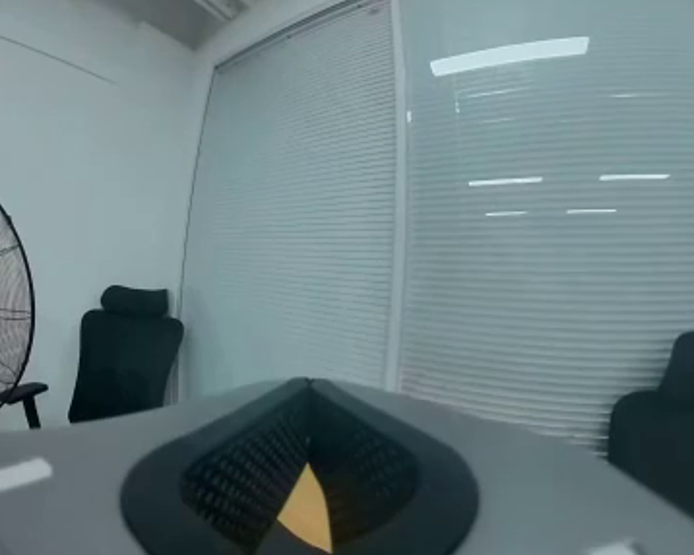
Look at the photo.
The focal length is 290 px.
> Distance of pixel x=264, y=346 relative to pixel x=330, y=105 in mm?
About 965 millimetres.
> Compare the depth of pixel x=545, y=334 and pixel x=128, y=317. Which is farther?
Probably pixel x=128, y=317.
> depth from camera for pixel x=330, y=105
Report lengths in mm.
998 millimetres, roughly.
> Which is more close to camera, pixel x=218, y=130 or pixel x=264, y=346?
Pixel x=264, y=346 is closer to the camera.
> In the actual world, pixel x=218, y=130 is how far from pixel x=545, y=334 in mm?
About 1610 millimetres, straight-line.
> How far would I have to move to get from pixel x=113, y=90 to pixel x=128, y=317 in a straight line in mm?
Just about 1254 millimetres.
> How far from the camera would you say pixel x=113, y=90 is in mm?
It's roughly 1099 millimetres from the lens.
